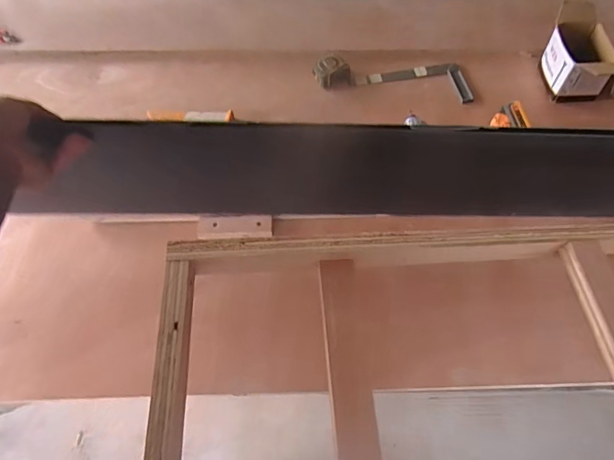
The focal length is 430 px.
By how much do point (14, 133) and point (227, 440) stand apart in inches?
49.55

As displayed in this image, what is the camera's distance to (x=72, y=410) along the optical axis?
142.6 cm

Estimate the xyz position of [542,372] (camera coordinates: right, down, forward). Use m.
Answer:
(0.331, 0.201, 0.577)

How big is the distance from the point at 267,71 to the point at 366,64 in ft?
0.733

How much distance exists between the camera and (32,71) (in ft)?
3.387

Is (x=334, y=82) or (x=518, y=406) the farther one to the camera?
(x=518, y=406)

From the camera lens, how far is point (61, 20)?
1.089m

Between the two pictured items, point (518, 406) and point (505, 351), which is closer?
point (505, 351)

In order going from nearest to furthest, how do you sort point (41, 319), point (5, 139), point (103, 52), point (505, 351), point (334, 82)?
point (5, 139)
point (505, 351)
point (41, 319)
point (334, 82)
point (103, 52)

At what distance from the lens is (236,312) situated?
26.67 inches

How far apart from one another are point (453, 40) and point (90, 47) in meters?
0.858

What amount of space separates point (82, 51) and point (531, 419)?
1.527 meters

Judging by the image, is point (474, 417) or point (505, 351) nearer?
point (505, 351)

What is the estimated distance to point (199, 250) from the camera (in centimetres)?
37.8

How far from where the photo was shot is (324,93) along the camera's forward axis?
93.7 centimetres

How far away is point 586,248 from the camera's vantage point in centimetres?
39.4

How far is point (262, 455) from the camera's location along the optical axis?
1.380 meters

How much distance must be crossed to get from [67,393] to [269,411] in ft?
2.770

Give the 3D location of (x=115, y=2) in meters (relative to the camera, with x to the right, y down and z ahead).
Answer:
(-0.475, -0.572, 1.128)

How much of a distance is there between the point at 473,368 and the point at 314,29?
2.670 ft

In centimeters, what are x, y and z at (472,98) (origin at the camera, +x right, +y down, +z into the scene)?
(35.5, -28.3, 89.6)

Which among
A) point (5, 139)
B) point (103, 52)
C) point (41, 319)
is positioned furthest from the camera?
point (103, 52)

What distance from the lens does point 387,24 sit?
1.039 meters
